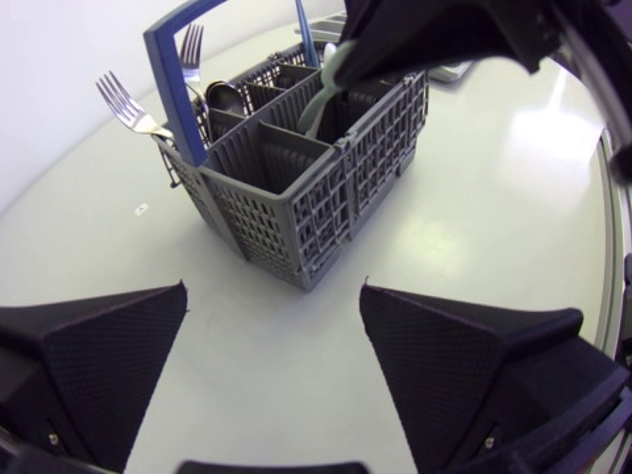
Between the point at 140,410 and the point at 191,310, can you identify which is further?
the point at 191,310

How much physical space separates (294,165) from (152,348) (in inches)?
6.35

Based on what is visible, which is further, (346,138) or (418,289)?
(418,289)

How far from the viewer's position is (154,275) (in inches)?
10.49

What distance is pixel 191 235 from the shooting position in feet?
0.962

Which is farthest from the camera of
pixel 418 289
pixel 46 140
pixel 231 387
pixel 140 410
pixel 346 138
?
pixel 46 140

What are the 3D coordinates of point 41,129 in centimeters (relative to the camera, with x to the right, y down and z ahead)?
(-57.0, -21.9, 39.7)

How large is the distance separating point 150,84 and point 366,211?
63.8 cm

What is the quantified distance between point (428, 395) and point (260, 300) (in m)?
0.197

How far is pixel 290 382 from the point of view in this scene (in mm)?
202

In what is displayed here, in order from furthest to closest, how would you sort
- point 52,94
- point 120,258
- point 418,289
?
point 52,94
point 120,258
point 418,289

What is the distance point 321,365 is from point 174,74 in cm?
21.3

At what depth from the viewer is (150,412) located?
0.610 ft

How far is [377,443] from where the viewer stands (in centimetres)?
16.9

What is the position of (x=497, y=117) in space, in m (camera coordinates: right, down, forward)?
(0.282, -0.170, 0.367)

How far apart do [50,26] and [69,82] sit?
14.1cm

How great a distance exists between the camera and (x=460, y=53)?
0.065 metres

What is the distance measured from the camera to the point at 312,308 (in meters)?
0.236

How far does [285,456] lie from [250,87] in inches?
12.32

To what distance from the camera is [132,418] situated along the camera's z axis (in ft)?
0.196

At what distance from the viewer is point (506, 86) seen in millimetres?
426

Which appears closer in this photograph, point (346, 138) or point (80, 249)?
point (346, 138)

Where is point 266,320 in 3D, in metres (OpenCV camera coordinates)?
(-0.039, 0.068, 0.233)
